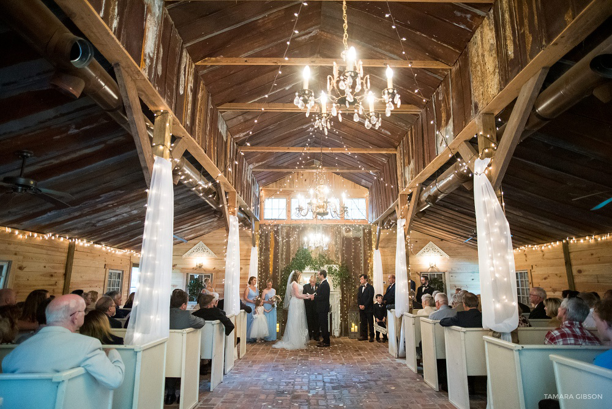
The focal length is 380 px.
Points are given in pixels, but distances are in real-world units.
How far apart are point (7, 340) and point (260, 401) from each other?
279cm

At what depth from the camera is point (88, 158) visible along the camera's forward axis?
5.67 meters

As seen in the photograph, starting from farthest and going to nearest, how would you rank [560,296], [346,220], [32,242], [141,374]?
[346,220], [560,296], [32,242], [141,374]

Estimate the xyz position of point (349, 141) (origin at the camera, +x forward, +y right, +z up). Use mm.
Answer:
(9742, 1120, 1622)

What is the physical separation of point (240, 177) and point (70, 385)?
7.54 m

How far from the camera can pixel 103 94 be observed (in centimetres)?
358

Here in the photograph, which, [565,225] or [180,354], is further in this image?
[565,225]

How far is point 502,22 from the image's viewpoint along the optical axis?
4.16 meters

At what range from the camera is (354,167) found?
11.6 meters

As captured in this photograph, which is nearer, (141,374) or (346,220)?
(141,374)

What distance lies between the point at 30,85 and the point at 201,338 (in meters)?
3.64

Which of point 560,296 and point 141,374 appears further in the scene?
point 560,296

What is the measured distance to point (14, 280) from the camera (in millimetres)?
7289

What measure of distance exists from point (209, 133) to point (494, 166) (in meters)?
4.48

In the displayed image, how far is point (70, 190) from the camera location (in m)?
6.47

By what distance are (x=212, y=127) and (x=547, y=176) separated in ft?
18.7

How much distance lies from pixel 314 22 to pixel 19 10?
4.11 meters

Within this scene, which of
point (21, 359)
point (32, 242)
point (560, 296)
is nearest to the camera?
point (21, 359)

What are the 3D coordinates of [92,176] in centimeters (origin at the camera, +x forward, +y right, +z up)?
(628, -353, 47)

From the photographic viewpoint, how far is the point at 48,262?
27.1ft

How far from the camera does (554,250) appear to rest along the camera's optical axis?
384 inches

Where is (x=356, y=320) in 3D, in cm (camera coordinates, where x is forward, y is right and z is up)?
(1155, 153, -352)

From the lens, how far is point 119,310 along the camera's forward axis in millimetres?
6535
